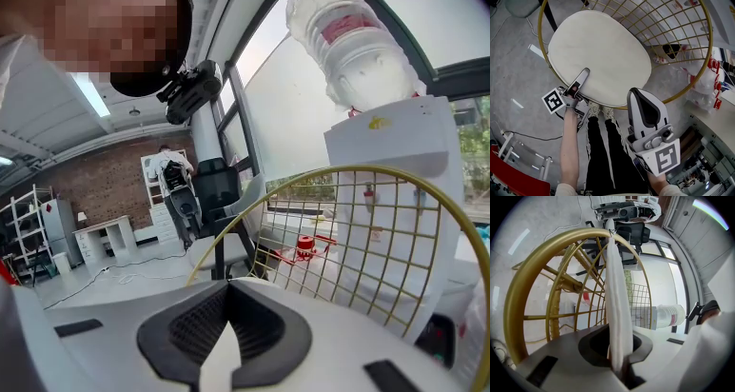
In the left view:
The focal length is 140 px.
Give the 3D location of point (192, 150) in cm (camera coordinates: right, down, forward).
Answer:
(-137.0, -123.2, 351.8)

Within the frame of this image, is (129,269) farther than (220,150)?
No

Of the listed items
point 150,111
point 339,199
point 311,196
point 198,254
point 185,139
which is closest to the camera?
point 339,199

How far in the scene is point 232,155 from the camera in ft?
8.763

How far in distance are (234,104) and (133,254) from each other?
315.9cm

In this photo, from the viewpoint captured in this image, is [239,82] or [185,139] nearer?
[239,82]

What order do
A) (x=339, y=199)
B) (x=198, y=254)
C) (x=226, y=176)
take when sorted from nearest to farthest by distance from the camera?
(x=339, y=199) → (x=198, y=254) → (x=226, y=176)

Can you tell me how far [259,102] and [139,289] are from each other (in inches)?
99.49

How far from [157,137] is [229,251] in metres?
3.647

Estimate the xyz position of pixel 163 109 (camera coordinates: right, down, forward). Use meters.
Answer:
(-1.844, -2.059, 2.773)

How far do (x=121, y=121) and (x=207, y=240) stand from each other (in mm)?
3579

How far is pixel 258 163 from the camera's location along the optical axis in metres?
1.853

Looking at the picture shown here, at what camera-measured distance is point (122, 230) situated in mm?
2119

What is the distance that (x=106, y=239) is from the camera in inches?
86.23

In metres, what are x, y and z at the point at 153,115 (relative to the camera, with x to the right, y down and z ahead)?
(-2.098, -1.986, 2.770)

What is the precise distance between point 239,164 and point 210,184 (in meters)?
0.850

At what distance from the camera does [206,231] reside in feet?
3.690

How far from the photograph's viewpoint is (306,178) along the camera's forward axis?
33.4 centimetres

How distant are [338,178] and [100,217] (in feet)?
13.203

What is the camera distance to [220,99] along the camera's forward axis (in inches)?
99.65

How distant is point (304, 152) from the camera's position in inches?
50.20

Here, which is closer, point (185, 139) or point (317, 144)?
point (317, 144)

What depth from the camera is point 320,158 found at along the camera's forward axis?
1136 mm
